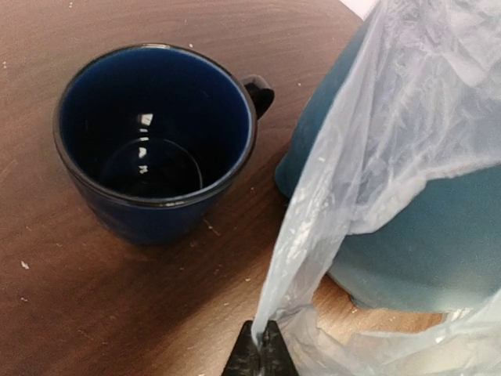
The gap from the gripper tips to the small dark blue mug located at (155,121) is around 13.8 centimeters.
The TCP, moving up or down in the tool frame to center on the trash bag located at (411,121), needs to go 7.8 centimeters up.
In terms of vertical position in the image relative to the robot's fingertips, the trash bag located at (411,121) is further up.
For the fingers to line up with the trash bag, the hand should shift 5.1 centimeters to the right.
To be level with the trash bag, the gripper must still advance 1.8 centimeters.
